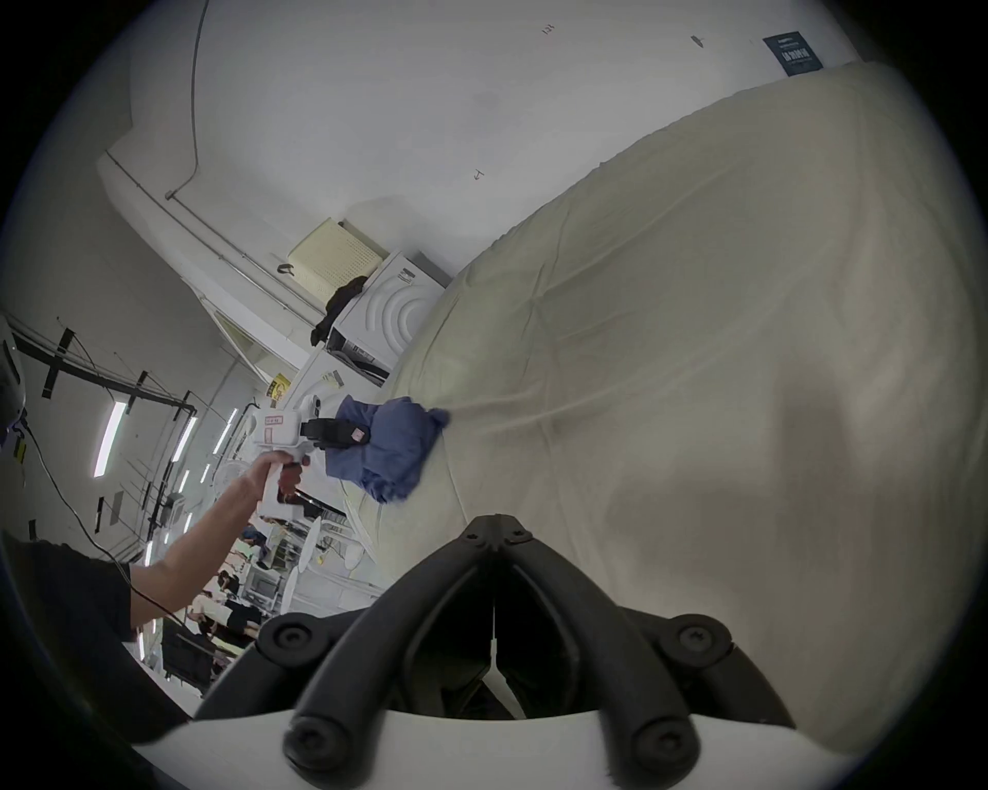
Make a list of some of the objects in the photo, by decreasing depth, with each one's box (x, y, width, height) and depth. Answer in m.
1. white chair: [321, 520, 43, 51]; 1.740 m
2. beige laundry basket: [288, 219, 94, 84]; 1.353 m
3. white washing machine: [334, 253, 110, 119]; 1.328 m
4. black cloth: [310, 276, 57, 71]; 1.236 m

